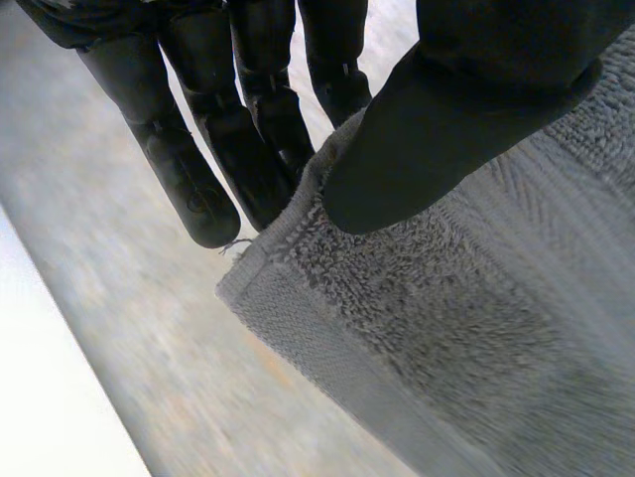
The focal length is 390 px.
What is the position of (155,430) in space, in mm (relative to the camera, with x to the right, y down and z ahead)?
(-233, 270, 553)

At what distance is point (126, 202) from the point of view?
687 millimetres

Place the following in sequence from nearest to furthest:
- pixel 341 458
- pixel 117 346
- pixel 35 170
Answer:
pixel 341 458 < pixel 117 346 < pixel 35 170

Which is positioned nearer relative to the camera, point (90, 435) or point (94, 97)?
point (90, 435)

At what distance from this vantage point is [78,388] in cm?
57.0

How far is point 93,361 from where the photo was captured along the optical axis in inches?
23.84

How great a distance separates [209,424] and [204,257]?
9.76 inches

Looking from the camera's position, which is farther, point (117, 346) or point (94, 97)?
point (94, 97)

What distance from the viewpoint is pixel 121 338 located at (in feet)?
2.001

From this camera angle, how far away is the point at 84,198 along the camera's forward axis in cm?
70.8

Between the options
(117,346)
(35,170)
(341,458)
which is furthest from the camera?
(35,170)

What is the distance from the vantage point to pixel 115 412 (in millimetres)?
571

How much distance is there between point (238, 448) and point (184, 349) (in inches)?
6.42

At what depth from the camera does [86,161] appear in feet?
2.409

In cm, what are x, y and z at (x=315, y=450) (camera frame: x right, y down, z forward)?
(-0.4, 27.2, 50.4)

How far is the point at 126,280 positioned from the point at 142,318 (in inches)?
2.90

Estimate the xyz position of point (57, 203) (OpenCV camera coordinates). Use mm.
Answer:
(-485, -72, 716)

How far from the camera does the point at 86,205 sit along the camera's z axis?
70.2cm

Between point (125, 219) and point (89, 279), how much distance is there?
11.7cm

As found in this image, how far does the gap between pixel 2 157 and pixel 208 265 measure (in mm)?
524

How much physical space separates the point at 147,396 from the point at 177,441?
0.081 m

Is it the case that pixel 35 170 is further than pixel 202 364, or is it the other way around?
pixel 35 170

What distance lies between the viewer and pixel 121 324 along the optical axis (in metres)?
0.617
